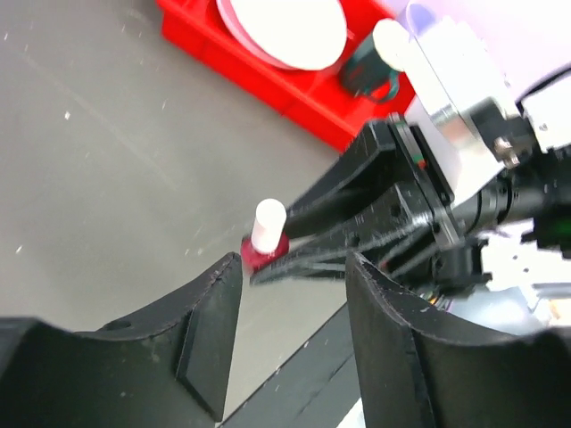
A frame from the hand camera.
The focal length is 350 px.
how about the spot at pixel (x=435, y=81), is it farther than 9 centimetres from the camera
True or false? true
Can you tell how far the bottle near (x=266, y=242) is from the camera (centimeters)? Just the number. 19.9
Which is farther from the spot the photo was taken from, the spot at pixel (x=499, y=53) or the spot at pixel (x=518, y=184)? spot at pixel (x=499, y=53)
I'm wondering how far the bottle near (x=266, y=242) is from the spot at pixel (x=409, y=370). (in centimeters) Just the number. 14.2
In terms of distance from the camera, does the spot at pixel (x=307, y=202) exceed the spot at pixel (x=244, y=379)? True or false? false
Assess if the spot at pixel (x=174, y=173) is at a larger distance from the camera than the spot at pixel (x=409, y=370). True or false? true
